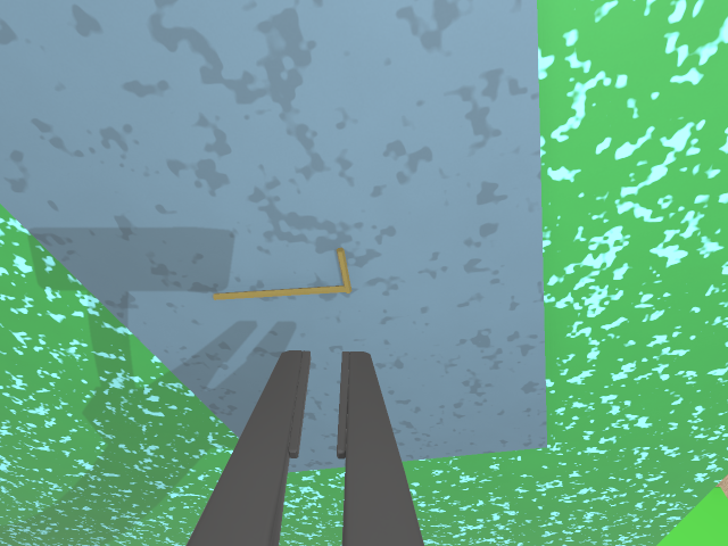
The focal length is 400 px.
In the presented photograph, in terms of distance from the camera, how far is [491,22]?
11.6cm

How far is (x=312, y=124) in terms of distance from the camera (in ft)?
0.450

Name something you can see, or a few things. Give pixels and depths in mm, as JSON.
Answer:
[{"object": "hex key", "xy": [297, 290], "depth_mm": 186}]

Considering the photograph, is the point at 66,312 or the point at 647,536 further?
the point at 647,536

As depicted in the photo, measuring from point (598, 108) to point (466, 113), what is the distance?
0.043m

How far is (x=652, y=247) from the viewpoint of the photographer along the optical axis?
0.552 ft

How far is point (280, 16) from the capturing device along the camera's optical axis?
0.383 ft

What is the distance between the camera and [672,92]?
0.422ft

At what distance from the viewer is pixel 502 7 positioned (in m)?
0.113

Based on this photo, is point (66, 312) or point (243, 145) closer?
point (243, 145)

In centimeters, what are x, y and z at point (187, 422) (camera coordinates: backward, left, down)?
(-28.0, 12.3, 10.4)

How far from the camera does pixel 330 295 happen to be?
190mm

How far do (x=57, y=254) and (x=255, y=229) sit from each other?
3.67 inches

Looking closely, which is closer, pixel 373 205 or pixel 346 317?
pixel 373 205

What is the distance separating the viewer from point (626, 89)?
0.128 meters

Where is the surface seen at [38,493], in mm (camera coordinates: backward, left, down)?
(-378, 305, 206)

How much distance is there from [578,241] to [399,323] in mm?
88

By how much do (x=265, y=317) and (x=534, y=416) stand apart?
7.01 inches
